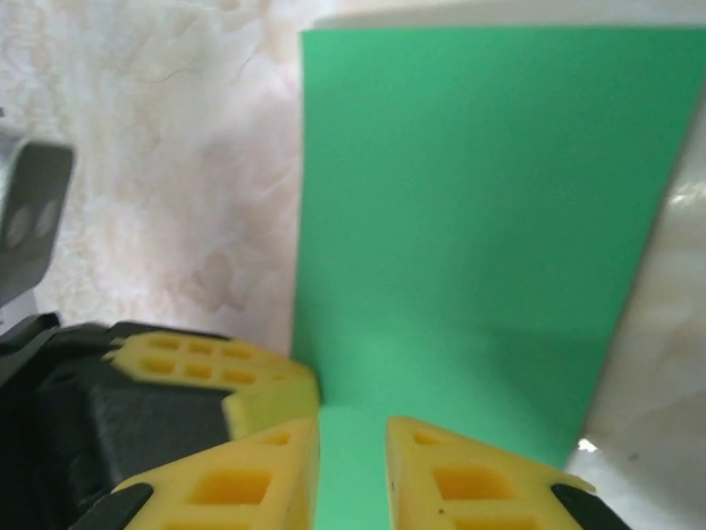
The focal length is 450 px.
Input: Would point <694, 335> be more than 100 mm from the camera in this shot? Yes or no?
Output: no
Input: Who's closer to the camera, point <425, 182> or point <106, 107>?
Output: point <425, 182>
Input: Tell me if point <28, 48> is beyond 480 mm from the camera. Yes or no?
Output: no
